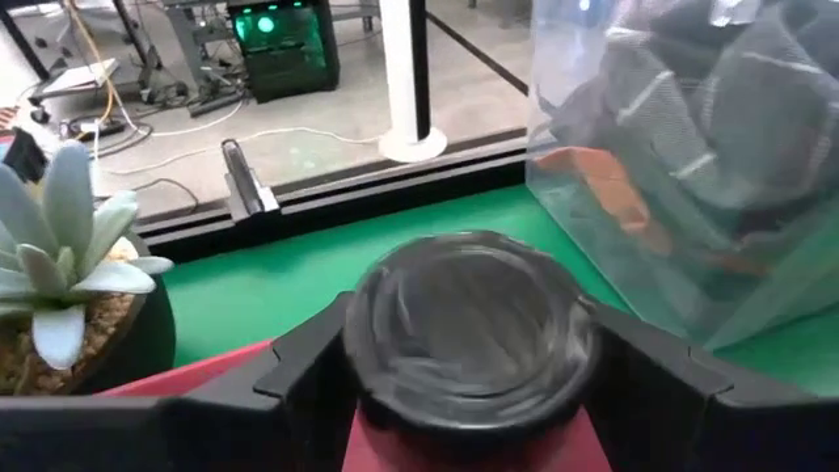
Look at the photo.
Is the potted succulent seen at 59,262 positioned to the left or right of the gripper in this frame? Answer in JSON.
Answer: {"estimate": "left"}
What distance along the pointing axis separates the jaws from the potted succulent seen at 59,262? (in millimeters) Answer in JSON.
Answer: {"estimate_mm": 9}
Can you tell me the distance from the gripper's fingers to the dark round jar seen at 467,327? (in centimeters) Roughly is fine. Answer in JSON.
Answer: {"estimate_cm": 3}
